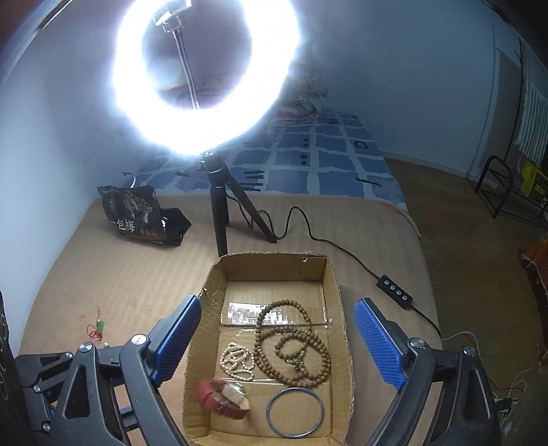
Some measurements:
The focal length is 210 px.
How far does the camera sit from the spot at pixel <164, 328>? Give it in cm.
about 7.8 cm
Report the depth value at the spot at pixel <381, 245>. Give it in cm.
about 38.6 cm
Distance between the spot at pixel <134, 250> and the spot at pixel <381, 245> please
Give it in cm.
about 54.0 cm
